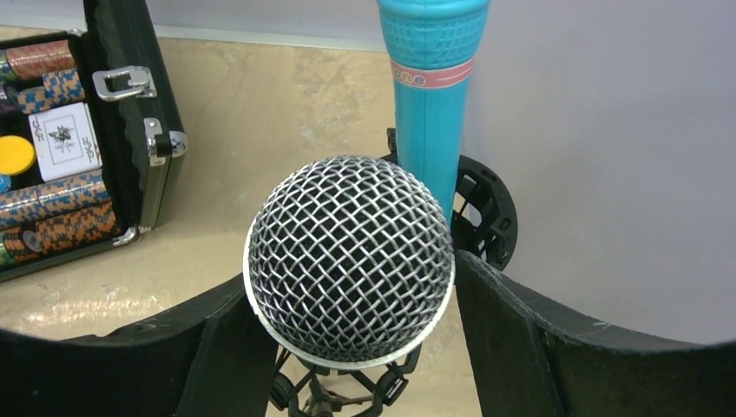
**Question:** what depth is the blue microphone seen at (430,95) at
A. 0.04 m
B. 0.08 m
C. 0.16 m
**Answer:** C.

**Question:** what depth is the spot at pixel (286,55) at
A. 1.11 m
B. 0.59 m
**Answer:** B.

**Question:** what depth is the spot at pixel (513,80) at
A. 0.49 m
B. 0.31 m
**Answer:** A.

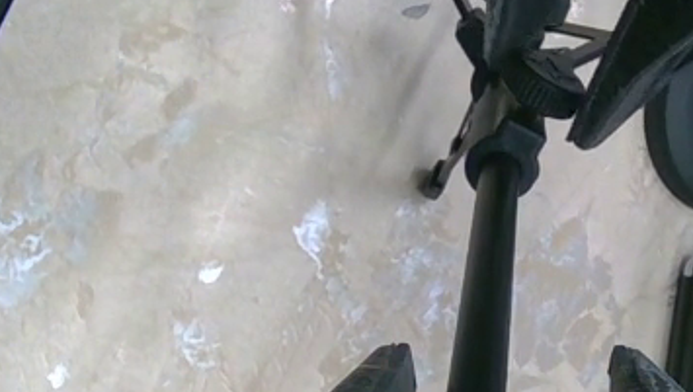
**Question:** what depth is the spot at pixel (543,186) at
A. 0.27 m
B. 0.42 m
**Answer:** B.

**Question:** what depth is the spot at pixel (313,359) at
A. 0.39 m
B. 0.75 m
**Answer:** A.

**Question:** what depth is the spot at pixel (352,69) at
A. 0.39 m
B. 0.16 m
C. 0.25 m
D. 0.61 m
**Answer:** A.

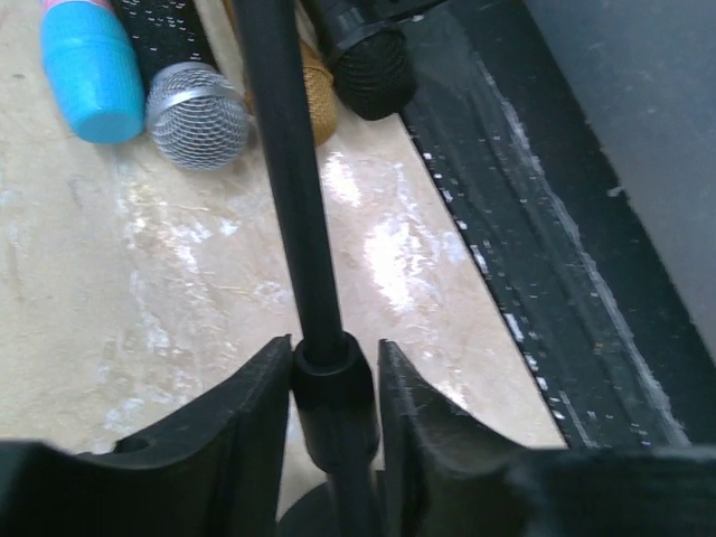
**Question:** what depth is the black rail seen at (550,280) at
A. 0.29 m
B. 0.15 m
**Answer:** A.

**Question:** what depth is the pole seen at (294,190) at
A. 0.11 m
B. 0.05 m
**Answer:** A.

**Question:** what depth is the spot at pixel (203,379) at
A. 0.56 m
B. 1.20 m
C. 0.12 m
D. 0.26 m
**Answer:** D.

